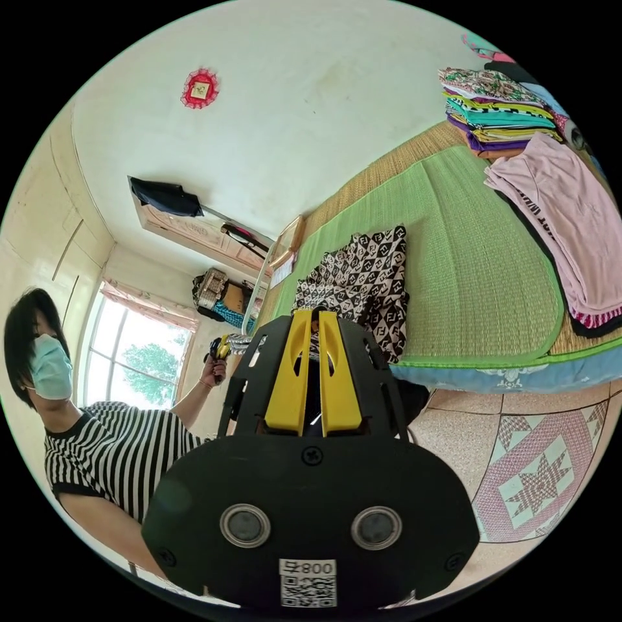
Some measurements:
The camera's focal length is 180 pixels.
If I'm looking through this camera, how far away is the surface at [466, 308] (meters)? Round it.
about 0.29 m
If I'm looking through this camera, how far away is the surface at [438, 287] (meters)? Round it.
about 0.35 m
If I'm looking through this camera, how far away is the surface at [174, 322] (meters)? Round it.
about 2.72 m
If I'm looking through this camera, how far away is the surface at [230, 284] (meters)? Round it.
about 2.78 m
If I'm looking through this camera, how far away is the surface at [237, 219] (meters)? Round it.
about 1.49 m
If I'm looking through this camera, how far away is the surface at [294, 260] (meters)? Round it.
about 1.19 m
